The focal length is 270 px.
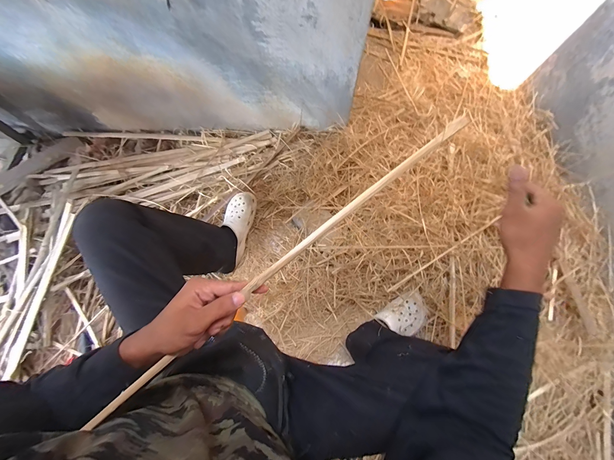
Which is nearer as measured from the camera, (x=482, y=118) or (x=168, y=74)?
(x=168, y=74)

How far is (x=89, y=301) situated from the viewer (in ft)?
2.792

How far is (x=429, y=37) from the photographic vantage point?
116.9 cm

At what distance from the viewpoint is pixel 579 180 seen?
2.566 feet

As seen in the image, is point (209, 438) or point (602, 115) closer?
point (209, 438)

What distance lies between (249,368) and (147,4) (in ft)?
2.583

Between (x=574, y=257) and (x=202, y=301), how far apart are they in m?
0.927

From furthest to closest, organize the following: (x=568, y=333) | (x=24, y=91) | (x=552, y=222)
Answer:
(x=24, y=91), (x=568, y=333), (x=552, y=222)

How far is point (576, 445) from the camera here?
2.195 feet

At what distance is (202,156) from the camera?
94.6cm

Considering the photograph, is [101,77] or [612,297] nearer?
[612,297]

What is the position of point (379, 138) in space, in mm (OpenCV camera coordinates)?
(245, -309, 893)

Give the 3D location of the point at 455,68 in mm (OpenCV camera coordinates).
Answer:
(621, -674, 1109)

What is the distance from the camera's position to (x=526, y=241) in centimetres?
33.5

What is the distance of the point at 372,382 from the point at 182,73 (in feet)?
3.025

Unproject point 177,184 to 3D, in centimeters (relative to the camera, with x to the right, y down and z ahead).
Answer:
(-45.5, -16.0, 93.1)

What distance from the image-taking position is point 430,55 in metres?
1.147

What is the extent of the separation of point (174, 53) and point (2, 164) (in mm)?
887

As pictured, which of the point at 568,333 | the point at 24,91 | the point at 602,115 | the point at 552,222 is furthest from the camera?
the point at 24,91

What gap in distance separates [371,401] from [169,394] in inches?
12.75

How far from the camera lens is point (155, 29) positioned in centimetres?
64.8

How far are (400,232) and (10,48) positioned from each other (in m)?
1.189

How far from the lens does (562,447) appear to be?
2.215 feet
